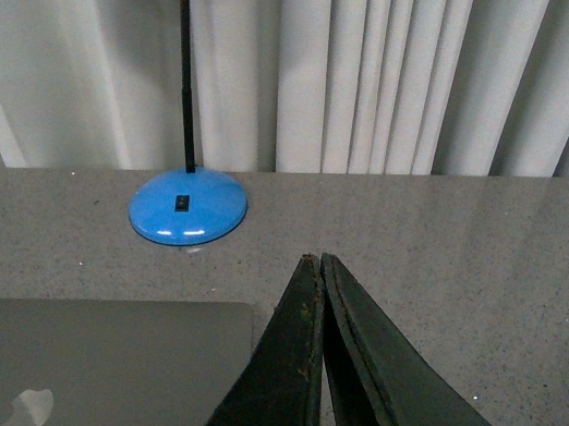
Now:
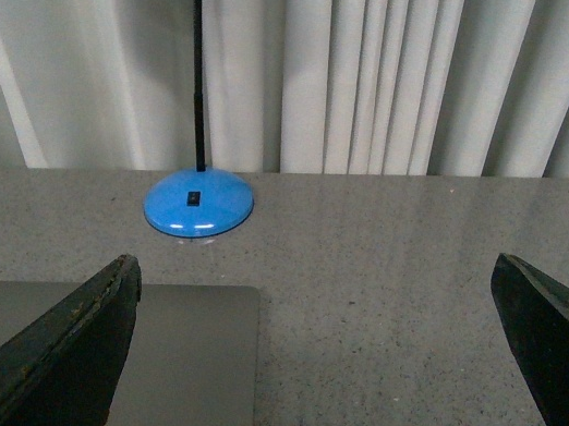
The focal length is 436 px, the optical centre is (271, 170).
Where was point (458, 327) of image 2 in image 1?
[469, 347]
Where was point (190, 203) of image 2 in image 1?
[178, 208]
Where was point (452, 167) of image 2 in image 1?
[458, 166]
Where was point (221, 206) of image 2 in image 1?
[213, 210]
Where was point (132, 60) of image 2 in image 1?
[115, 52]
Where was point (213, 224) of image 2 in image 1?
[203, 231]
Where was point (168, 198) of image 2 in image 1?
[155, 202]
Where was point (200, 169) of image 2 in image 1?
[189, 170]
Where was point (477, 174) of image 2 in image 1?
[485, 174]
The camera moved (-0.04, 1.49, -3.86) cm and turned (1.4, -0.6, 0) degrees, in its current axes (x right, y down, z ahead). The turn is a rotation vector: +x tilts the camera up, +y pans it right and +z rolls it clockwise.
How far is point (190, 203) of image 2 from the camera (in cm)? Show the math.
In image 1: (178, 208)
Lens distortion: small
Without the rotation = (178, 208) rotated by (-1.4, 0.6, 0) degrees = (183, 219)
Parallax in y = 219 - 203 = 16 px
Pixels from centre = 219 - 170 = 49 px
Depth = (focal length × move down - pixels from centre × move ahead) / parallax = (436 × 1.49 - 49 × (-3.86)) / 16 = (649.64 - (-189.14)) / 16 = 838.78 / 16 = 52.4 cm
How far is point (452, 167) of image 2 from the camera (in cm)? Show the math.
In image 1: (458, 166)
Lens distortion: small
Without the rotation = (458, 166) rotated by (-1.4, 0.6, 0) degrees = (463, 177)
Parallax in x = 463 - 452 = 11 px
Pixels from centre = 463 - 271 = 192 px
Depth = (focal length × move right - pixels from centre × move ahead) / parallax = (436 × (-0.04) - 192 × (-3.86)) / 11 = (-17.44 - (-741.12)) / 11 = 723.68 / 11 = 65.8 cm
